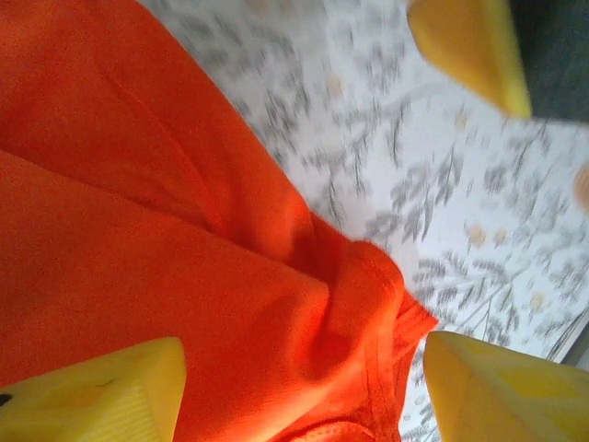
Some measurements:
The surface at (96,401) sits 2.5 inches from the camera.
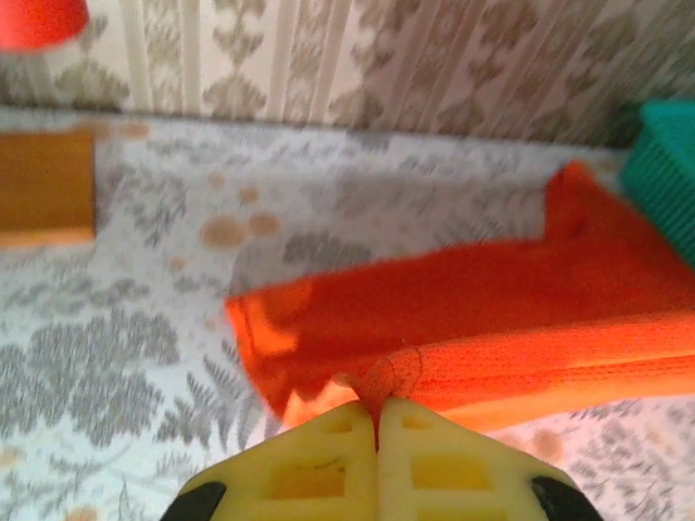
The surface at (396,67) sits 21.3 inches from the camera.
